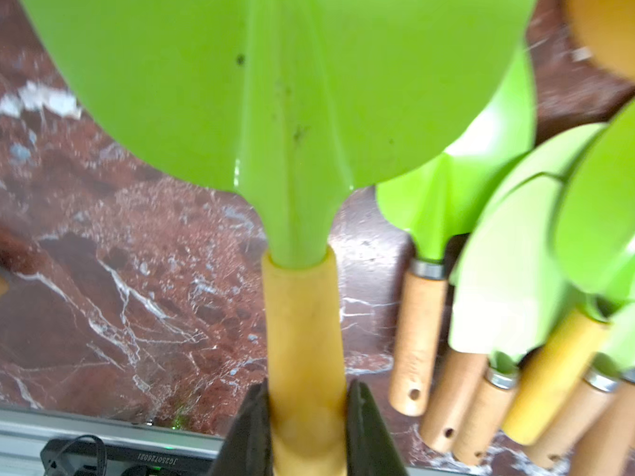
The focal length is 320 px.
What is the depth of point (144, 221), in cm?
19.2
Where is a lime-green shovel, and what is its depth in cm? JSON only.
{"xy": [432, 201], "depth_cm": 17.3}
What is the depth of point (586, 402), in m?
0.19
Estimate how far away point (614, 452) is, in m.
0.20
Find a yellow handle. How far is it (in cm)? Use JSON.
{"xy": [310, 432], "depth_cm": 7.3}
